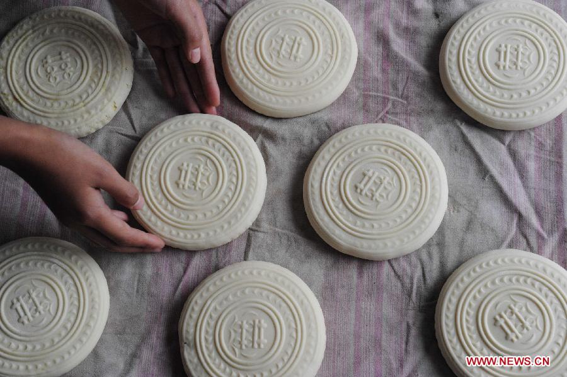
Is the breadth of the round dough disc at pixel column 376, row 192 smaller than 30 centimetres? Return a boolean.
Answer:
true
